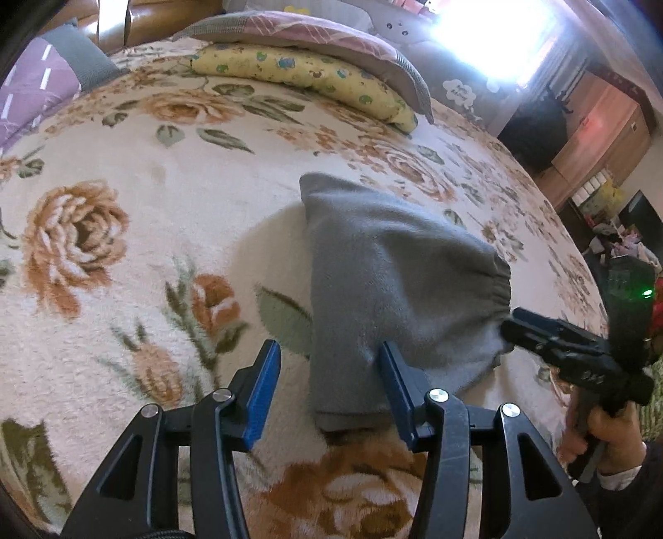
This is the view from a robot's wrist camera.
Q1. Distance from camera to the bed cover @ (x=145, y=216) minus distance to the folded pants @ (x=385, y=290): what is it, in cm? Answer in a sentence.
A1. Subtracting the depth of the folded pants @ (x=385, y=290) from that of the bed cover @ (x=145, y=216) gives 2.7 centimeters.

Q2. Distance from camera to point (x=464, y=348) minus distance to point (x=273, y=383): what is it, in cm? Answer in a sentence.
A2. Subtracting the depth of point (x=273, y=383) from that of point (x=464, y=348) gives 4.5 centimeters.

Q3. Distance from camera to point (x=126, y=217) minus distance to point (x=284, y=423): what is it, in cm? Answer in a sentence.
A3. Subtracting the depth of point (x=284, y=423) from that of point (x=126, y=217) gives 3.1 centimeters.

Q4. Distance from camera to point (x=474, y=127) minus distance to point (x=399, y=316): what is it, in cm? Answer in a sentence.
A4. Subtracting the depth of point (x=399, y=316) from that of point (x=474, y=127) gives 97.6 centimeters.

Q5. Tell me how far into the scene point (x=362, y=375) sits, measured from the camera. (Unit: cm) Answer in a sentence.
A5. Measured from the camera, point (x=362, y=375) is 11.5 centimeters away.

